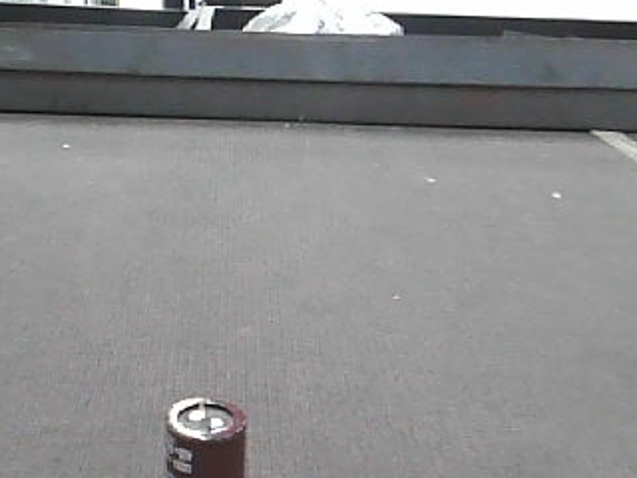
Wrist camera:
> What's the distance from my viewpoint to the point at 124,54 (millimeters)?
897 mm.
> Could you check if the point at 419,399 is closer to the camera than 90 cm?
Yep.
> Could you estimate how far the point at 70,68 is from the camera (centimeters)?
89.8 cm.
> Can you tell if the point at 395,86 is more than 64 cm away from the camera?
Yep.
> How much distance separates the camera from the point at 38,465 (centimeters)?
38.3 cm.
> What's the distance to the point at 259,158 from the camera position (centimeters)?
81.0 cm.
